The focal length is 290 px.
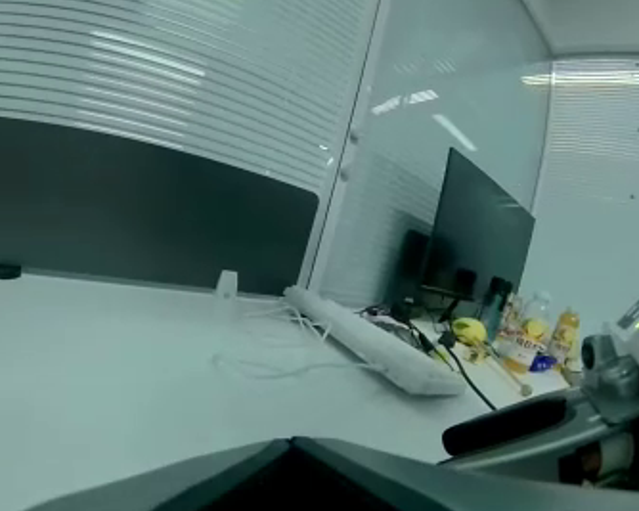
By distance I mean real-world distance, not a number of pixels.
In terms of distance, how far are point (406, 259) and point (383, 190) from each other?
0.196 meters

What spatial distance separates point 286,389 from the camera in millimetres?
283

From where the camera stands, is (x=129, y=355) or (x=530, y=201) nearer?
(x=129, y=355)

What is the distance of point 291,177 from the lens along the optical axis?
604mm

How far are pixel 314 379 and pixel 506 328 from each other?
2.693ft

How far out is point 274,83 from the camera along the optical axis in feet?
1.776

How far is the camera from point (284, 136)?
1.892 feet

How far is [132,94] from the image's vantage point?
1.321 ft

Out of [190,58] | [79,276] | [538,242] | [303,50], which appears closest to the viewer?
[79,276]

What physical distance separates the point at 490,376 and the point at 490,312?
32.5cm

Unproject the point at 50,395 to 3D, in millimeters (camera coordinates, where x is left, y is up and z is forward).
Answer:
(208, -103, 148)

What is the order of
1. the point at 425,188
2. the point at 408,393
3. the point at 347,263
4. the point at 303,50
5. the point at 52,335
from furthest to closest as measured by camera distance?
the point at 425,188
the point at 347,263
the point at 303,50
the point at 408,393
the point at 52,335

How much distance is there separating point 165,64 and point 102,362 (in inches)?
19.31

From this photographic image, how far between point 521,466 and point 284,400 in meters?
0.213

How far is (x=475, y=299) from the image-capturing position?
0.832 metres

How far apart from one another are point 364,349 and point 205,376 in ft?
0.719

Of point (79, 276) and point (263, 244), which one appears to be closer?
point (79, 276)

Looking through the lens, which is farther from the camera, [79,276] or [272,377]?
[79,276]

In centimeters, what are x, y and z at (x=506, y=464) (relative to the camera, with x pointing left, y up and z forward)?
(-9.6, -9.8, 10.9)

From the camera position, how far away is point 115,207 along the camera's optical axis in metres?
0.397

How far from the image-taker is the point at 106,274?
0.406 meters

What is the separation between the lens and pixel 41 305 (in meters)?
0.267

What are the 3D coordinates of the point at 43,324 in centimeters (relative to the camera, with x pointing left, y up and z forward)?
(31.1, -6.8, 23.1)
